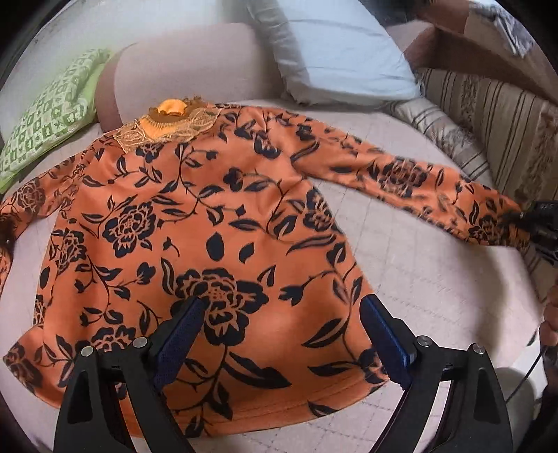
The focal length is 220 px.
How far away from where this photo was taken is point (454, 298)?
0.201 metres

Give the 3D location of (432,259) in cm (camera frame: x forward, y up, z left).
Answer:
(23.2, -3.1, -19.9)

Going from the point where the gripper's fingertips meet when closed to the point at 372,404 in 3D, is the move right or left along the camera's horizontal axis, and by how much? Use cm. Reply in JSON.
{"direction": "right", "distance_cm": 8.4}

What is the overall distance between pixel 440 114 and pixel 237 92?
546mm

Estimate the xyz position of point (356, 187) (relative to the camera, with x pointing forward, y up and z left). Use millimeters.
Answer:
(288, 68, -107)

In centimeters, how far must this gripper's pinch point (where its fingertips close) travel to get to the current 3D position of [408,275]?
17.3

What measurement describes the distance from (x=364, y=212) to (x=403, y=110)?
412 mm

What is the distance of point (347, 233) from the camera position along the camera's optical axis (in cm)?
24.6

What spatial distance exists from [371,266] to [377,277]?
0.014m

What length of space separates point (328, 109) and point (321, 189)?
0.297 m

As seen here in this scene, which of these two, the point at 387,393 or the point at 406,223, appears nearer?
the point at 387,393

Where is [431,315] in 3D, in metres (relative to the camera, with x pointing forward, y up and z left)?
(0.190, -0.091, -0.171)

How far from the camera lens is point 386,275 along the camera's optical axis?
0.711 ft

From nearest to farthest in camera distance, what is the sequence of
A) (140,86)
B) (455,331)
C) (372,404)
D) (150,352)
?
(150,352) → (372,404) → (455,331) → (140,86)

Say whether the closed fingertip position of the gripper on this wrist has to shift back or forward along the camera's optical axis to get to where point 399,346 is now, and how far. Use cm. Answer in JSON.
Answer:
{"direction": "back", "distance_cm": 6.2}

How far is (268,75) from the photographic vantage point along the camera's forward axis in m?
0.445

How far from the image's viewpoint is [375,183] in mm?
289

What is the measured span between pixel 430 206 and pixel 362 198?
4.75 inches

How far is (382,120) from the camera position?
451 mm

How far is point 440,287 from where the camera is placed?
0.210m

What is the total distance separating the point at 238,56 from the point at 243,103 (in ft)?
0.455

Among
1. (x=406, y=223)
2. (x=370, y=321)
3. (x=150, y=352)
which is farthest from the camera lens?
(x=406, y=223)

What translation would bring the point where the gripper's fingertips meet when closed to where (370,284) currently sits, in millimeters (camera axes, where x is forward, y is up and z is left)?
(80, -17, -95)

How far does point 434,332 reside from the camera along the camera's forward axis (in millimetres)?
178

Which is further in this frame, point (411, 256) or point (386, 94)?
point (386, 94)

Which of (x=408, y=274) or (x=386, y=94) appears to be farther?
(x=386, y=94)

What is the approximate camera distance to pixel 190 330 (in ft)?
0.302
